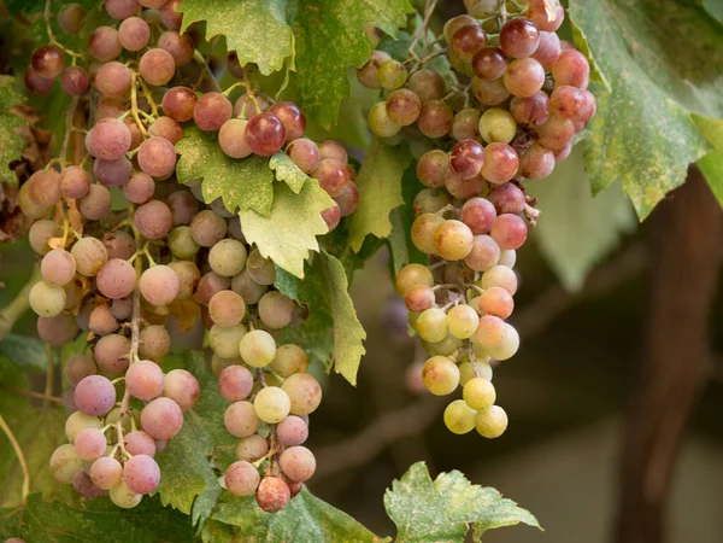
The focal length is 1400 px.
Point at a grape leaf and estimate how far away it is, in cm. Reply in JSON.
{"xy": [195, 445], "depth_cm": 58.9}
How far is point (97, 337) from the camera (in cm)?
55.6
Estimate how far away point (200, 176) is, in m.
0.541
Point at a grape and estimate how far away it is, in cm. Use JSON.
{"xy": [162, 418], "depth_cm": 52.3}
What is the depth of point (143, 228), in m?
0.546
